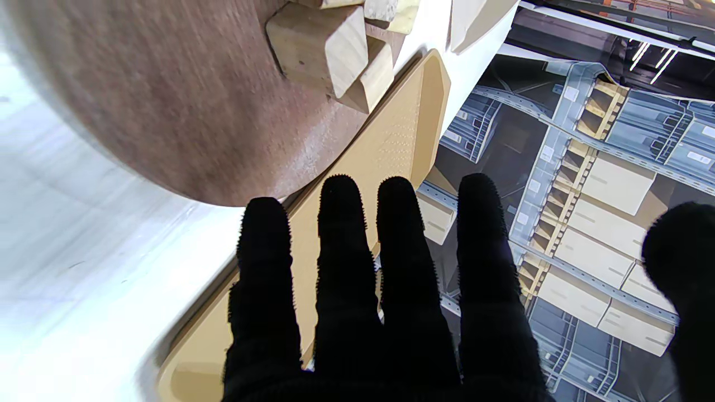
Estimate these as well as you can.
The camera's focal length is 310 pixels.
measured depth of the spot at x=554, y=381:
536 mm
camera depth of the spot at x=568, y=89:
601 mm
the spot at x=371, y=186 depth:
351 mm
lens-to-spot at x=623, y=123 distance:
568 mm
